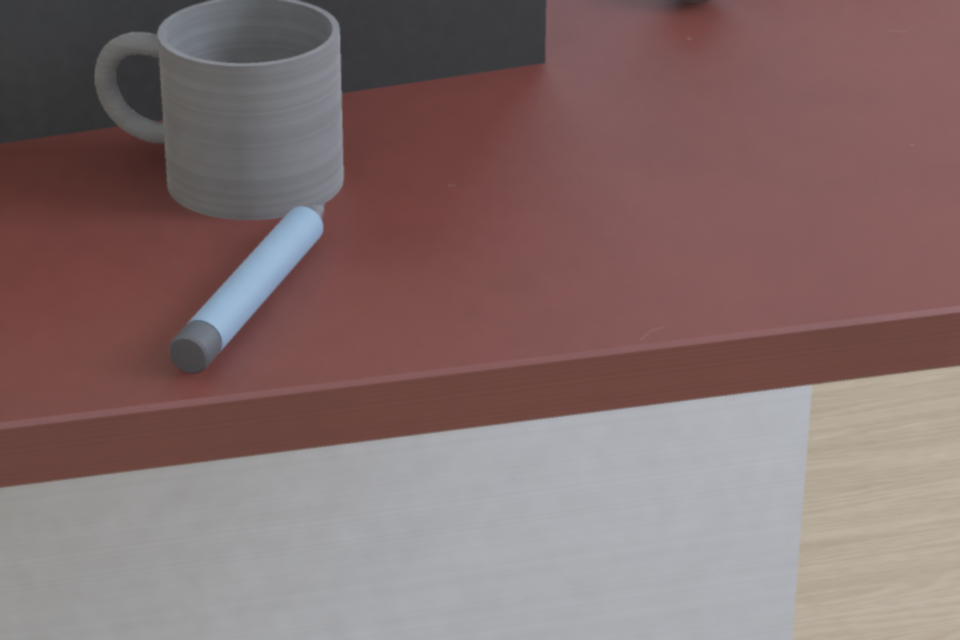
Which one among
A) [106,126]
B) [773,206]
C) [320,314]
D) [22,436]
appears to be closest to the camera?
[22,436]

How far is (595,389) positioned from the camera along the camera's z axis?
3.341 feet

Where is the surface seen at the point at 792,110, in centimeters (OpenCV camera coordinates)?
(15.4, -10.3, 122.0)

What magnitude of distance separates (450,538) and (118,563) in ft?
0.955

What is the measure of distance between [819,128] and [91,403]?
0.411m

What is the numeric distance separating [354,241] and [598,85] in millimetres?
207

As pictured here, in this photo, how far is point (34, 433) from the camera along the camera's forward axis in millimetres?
964

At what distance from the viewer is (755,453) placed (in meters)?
2.214

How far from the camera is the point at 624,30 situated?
1.309m

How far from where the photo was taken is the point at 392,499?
2.143 meters

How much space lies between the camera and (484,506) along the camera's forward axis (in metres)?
2.170

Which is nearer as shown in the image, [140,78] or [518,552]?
[140,78]

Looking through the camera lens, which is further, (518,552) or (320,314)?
(518,552)

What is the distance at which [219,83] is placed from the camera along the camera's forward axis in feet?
3.551

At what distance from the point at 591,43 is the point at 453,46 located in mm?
86

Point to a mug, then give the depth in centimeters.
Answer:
(240, 110), 108.7 centimeters

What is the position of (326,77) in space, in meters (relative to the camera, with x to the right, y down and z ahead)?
(-0.068, -0.108, 1.102)

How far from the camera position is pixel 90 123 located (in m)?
1.195
